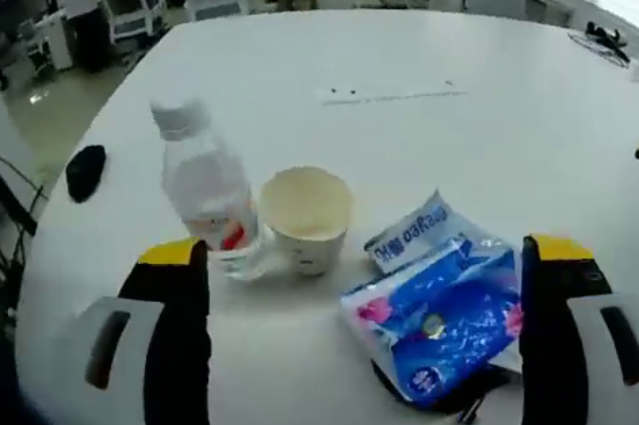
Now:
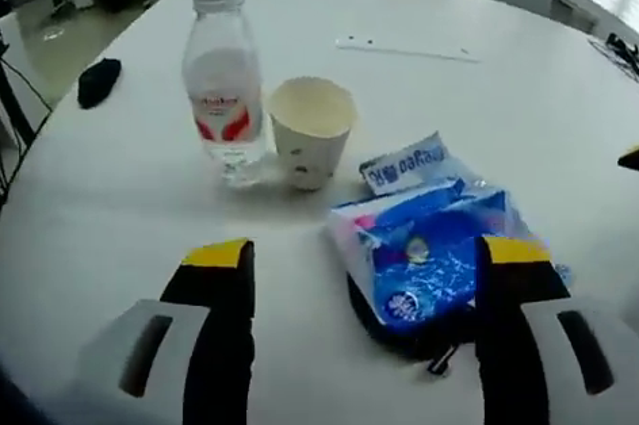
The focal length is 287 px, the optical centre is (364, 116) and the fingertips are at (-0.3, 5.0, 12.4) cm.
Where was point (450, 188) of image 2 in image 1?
[457, 251]
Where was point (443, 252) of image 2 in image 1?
[458, 321]
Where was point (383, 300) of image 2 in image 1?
[406, 378]
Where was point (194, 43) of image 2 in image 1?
[169, 162]
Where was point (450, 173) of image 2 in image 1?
[455, 234]
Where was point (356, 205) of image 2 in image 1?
[367, 288]
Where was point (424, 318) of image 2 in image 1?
[447, 386]
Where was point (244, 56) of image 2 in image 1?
[225, 172]
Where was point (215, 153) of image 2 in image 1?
[216, 258]
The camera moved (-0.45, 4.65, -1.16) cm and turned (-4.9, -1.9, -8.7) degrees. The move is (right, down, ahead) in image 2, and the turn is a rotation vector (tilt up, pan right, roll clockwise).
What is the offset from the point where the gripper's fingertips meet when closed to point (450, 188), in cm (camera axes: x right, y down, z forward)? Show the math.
In image 1: (457, 251)
Lens distortion: too large to triangulate
Depth by eye ~ 23.7 cm
Right of the camera ~ 7.5 cm
Down from the camera ~ 6.3 cm
From the fingertips = (right, down, depth) - fingertips = (7.5, 6.3, 23.7) - (-0.3, 5.0, 12.4) = (7.8, 1.3, 11.3) cm
Between the fingers? no
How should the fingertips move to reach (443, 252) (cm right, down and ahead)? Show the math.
In image 1: (458, 321)
Lens distortion: too large to triangulate
Depth by eye ~ 18.3 cm
Right of the camera ~ 5.6 cm
Down from the camera ~ 9.7 cm
From the fingertips = (right, down, depth) - fingertips = (5.6, 9.7, 18.3) - (-0.3, 5.0, 12.4) = (5.9, 4.7, 5.9) cm
Between the fingers? no
